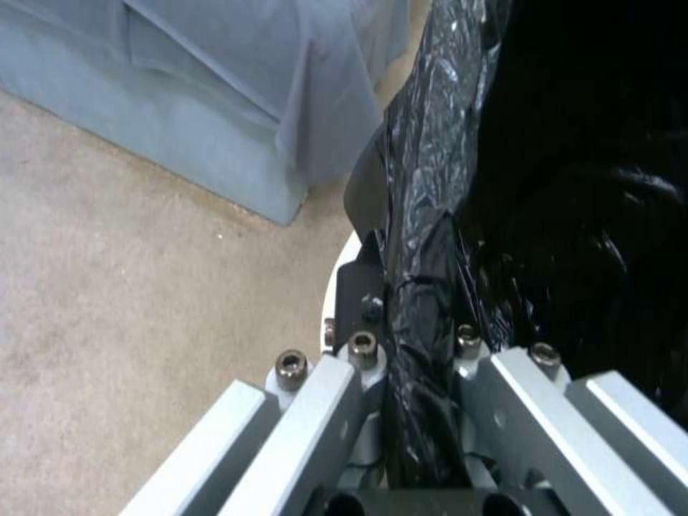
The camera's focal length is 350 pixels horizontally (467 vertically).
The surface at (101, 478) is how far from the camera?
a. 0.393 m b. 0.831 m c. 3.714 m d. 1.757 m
a
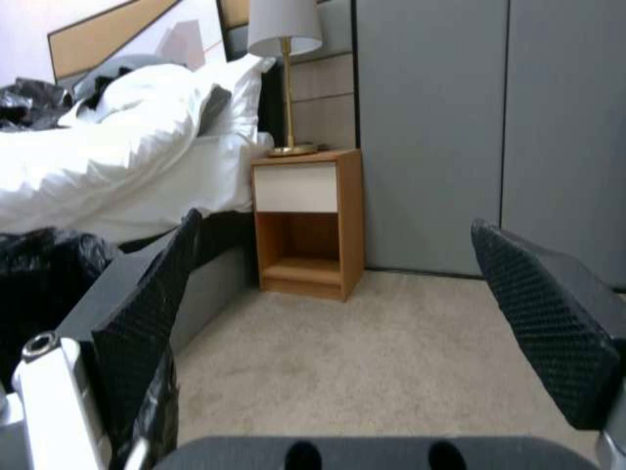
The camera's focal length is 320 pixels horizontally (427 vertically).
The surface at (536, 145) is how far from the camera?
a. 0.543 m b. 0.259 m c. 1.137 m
c
